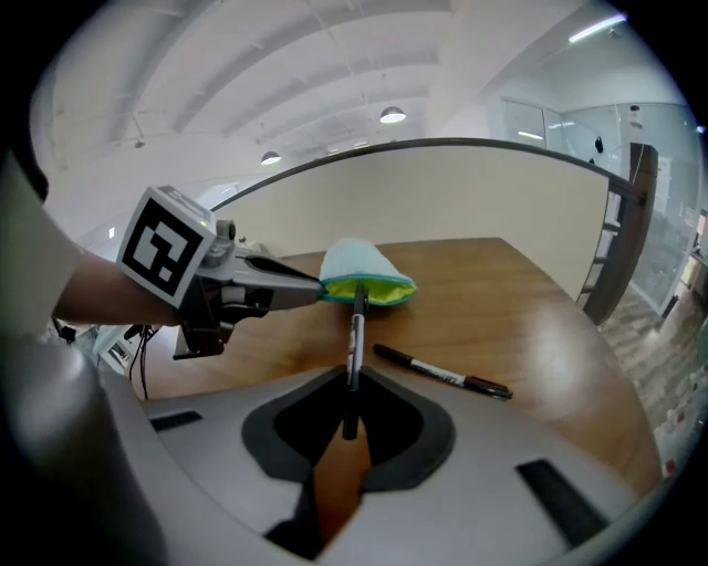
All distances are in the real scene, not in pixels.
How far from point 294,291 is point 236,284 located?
0.06 metres

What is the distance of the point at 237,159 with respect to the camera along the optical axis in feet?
10.83

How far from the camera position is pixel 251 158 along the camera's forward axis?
11.862 feet

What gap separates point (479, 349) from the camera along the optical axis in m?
0.16

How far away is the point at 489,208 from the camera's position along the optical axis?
1.191 ft

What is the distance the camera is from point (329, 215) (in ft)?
1.55

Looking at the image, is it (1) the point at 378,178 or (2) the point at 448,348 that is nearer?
(2) the point at 448,348

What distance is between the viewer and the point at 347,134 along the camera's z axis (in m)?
3.88

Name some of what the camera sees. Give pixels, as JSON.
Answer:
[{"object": "pouch", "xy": [363, 262]}]

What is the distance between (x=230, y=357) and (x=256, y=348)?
0.05 meters

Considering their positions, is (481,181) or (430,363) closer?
(430,363)

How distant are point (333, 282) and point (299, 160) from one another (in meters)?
5.86

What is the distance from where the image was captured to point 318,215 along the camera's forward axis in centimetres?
47.9

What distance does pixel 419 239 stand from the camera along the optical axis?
17.96 inches

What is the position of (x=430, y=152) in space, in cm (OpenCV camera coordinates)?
(18.5, -32.9, 33.2)

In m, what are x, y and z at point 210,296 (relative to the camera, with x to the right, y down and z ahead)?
(-0.123, 0.011, 0.115)

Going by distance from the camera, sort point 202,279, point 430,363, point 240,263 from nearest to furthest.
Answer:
1. point 202,279
2. point 240,263
3. point 430,363

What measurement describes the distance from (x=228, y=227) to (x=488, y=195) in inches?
21.89
